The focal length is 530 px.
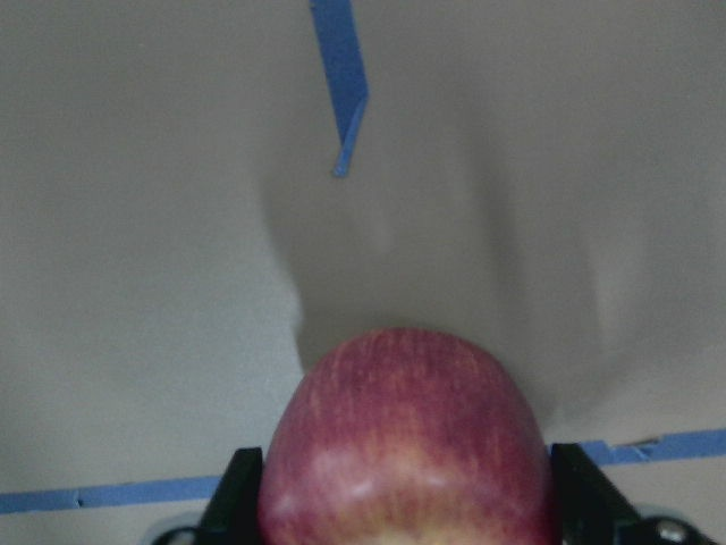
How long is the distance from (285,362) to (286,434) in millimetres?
35

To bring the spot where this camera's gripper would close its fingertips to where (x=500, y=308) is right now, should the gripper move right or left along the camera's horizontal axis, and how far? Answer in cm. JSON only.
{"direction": "right", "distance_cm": 2.6}

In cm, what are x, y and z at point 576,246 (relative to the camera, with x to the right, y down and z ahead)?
(5.6, -0.7, 13.9)

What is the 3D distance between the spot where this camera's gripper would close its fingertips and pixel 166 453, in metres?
0.09

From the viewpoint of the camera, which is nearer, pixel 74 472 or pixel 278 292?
pixel 278 292

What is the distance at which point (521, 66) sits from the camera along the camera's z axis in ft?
0.41

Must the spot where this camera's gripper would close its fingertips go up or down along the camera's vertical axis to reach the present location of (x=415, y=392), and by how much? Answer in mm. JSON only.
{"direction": "up", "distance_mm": 30}

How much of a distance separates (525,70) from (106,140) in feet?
0.37

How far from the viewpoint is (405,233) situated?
145 millimetres

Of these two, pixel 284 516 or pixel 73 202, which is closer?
pixel 284 516

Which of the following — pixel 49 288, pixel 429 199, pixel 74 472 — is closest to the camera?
pixel 429 199

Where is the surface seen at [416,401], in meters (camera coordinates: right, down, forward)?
(0.012, 0.029, 0.120)

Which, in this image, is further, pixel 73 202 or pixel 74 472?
pixel 74 472

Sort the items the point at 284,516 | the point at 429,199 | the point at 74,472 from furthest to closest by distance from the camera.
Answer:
the point at 74,472, the point at 429,199, the point at 284,516

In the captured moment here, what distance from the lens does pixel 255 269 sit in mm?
155

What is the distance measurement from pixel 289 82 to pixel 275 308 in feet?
0.21

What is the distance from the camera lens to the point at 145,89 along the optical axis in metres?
0.14

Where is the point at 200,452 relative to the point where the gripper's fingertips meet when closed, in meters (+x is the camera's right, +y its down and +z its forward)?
(-0.069, 0.005, 0.023)

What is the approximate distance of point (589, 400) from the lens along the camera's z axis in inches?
6.09

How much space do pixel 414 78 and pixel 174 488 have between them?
0.533 ft

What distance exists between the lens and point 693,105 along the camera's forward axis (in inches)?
4.85

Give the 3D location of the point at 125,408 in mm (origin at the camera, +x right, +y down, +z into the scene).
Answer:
(-83, 47, 181)

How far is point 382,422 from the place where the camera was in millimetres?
117

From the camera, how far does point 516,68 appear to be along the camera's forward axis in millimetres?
126

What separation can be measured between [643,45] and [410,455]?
0.11m

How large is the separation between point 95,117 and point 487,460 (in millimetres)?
135

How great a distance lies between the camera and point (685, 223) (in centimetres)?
13.3
